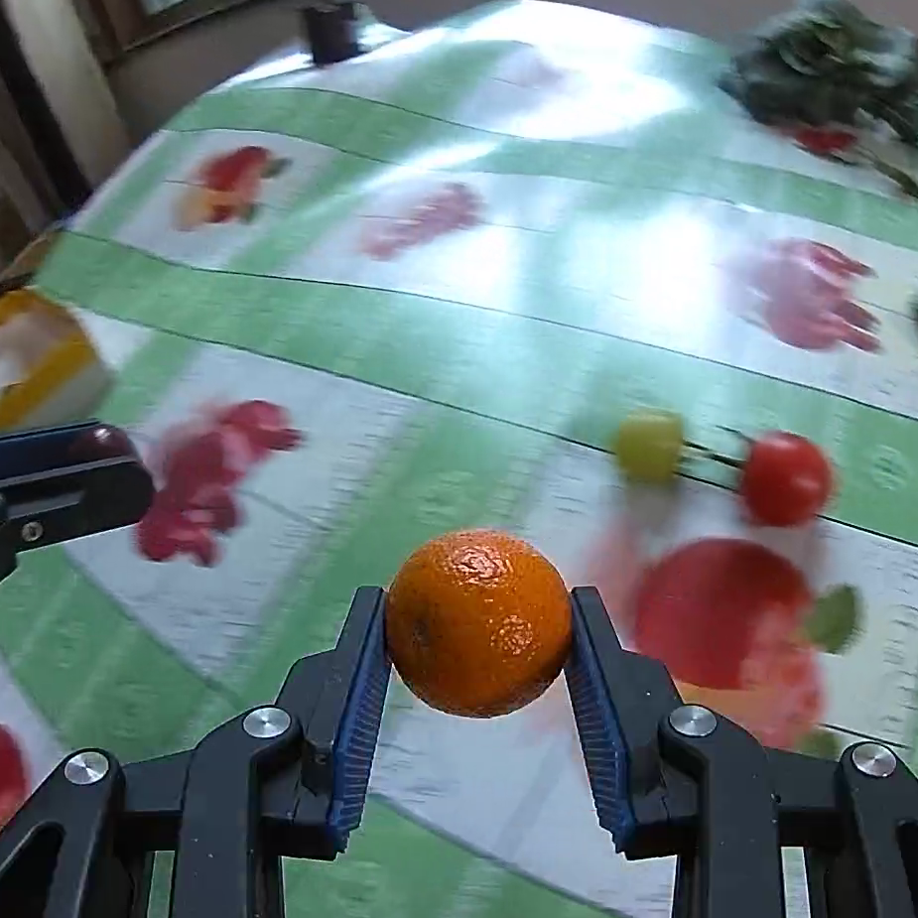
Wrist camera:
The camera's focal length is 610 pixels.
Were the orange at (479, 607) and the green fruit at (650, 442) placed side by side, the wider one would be the orange.
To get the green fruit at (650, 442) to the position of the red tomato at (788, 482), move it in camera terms 3.5 centimeters right, 1.2 centimeters down and 3.0 centimeters back.
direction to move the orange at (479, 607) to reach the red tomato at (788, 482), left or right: right
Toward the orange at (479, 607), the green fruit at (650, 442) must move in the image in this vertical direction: down.
